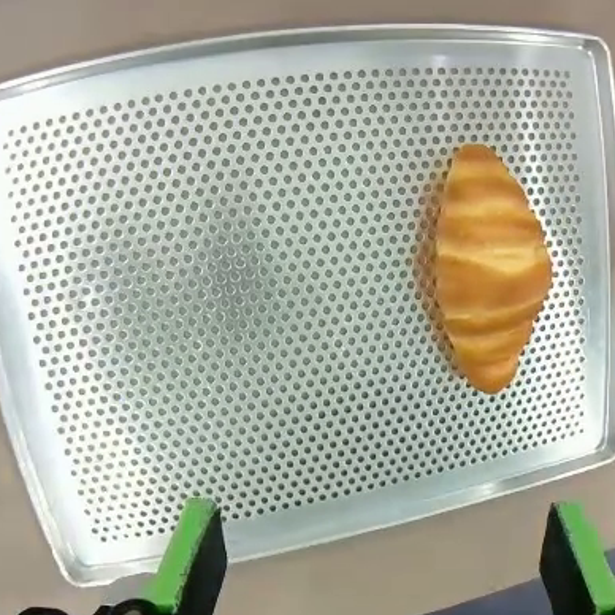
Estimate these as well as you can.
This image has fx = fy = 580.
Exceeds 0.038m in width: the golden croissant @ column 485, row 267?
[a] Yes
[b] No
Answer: [a] Yes
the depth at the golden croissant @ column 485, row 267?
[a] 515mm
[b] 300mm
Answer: [b] 300mm
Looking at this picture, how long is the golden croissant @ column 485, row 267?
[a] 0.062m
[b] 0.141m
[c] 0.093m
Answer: [b] 0.141m
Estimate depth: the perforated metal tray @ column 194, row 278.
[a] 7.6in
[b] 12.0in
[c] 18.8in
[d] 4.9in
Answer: [b] 12.0in
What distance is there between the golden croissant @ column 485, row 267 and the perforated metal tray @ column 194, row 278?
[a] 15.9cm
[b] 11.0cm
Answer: [a] 15.9cm
